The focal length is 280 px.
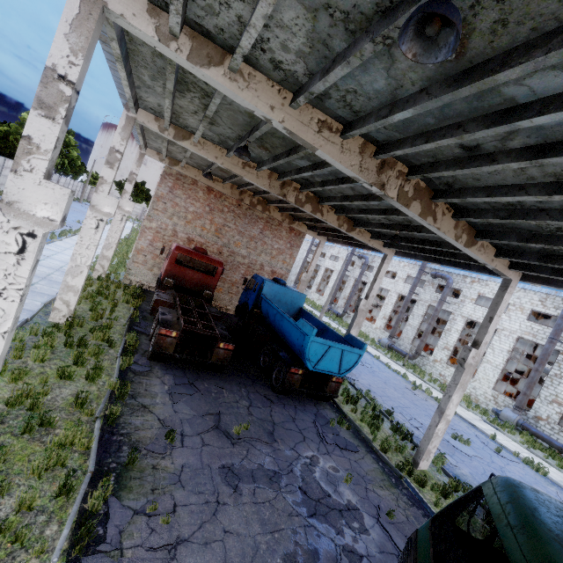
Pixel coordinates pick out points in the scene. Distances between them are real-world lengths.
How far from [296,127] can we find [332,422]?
9.94m

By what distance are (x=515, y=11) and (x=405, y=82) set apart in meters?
1.54

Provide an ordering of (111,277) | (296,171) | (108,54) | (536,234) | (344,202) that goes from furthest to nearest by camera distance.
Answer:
(111,277)
(344,202)
(296,171)
(536,234)
(108,54)

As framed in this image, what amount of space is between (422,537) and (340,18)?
6994 mm

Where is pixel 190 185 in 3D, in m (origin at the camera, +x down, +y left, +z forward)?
(-6.06, 5.73, 17.70)

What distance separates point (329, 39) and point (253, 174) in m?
7.80

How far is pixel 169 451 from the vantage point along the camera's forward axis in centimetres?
659

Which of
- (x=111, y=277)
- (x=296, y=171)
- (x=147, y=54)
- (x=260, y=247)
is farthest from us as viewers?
(x=260, y=247)

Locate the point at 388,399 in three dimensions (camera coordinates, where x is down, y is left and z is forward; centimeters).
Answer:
(692, -625, 1645)

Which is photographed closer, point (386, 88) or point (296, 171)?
point (386, 88)

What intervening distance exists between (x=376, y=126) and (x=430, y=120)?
35.7 inches

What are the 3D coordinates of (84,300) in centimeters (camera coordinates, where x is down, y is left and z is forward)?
(86, 891, 1275)

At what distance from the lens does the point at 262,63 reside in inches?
195

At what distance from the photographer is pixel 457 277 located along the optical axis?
30.3 metres

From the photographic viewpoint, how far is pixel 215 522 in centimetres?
542

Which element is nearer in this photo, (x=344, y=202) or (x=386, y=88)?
(x=386, y=88)

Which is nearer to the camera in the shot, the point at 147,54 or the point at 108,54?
the point at 147,54

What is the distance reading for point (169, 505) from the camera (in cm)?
534

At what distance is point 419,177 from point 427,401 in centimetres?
1805

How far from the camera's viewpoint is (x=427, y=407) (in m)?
18.1

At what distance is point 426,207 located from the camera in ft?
24.6

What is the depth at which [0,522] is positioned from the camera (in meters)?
4.15

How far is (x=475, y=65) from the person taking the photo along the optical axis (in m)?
3.53
